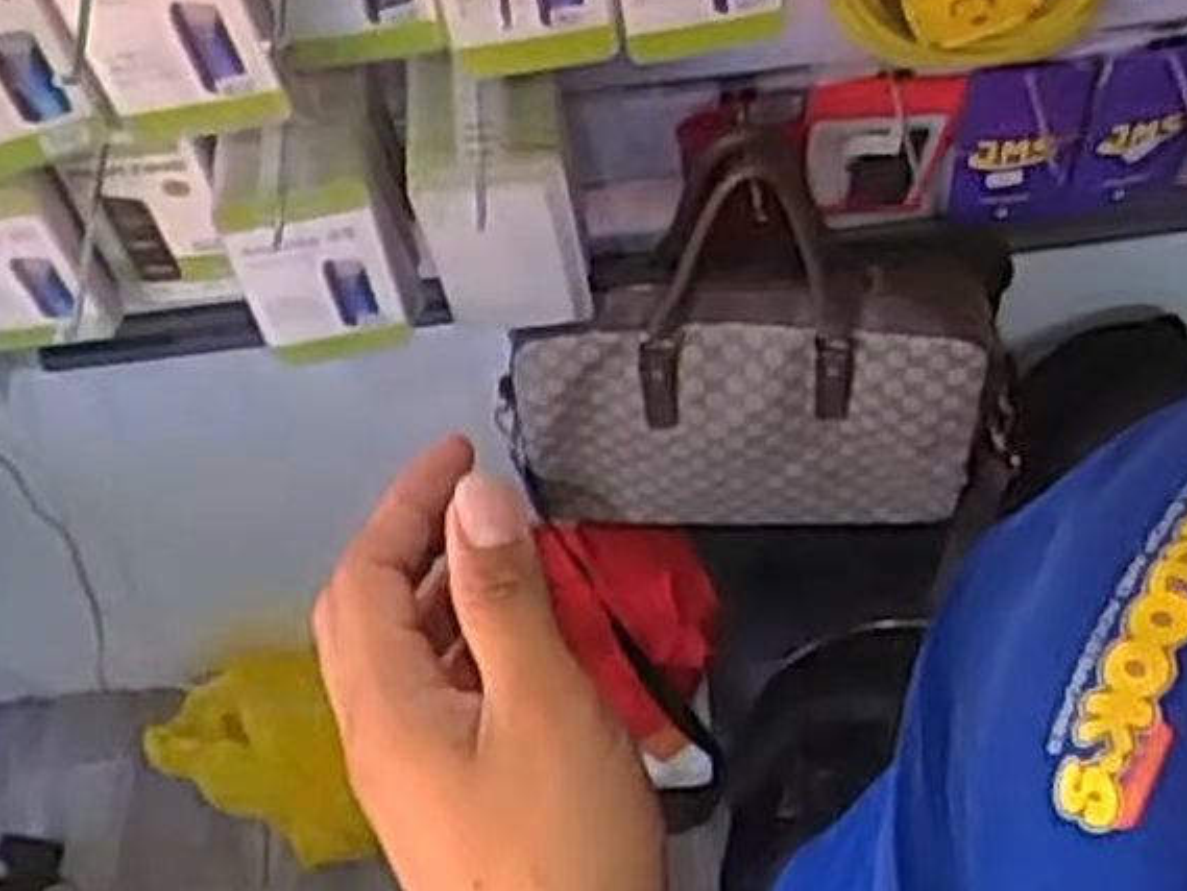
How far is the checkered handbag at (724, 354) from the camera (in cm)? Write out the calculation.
Edges: (511, 342), (1000, 342)
True size ≈ 36.4 cm
Size in the image = 1000 - 511 = 489 px
Focal length ≈ 1630 px
Distance from the camera = focal length * true size / size in the image = 1630 * 36.4 / 489 = 121.3 cm
